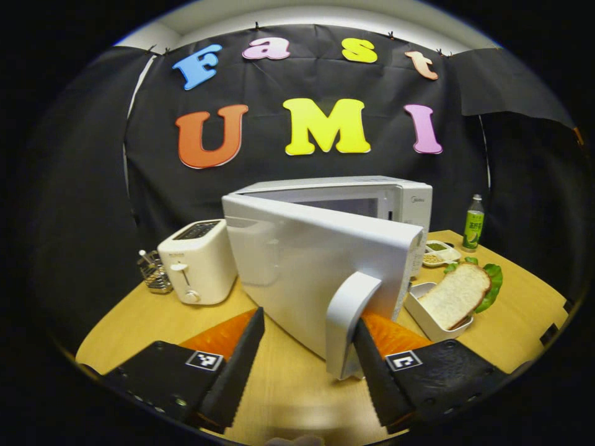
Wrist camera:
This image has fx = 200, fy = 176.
Q: Find the difference in distance from the camera, the spot at (280, 101) versus the spot at (270, 275). No need to be exact.
A: Approximately 42 cm.
Q: Find the difference in distance from the camera, the spot at (385, 94) versus the spot at (416, 183). No need to be exact.
A: Approximately 30 cm.
Q: Find the difference in distance from the camera, the spot at (368, 80) versus the spot at (318, 202). No need to be exact.
A: Approximately 26 cm.
Q: Estimate how far the spot at (385, 94) lies from the spot at (318, 202) in the physical scene. No need to be exact.
A: Approximately 76 cm.
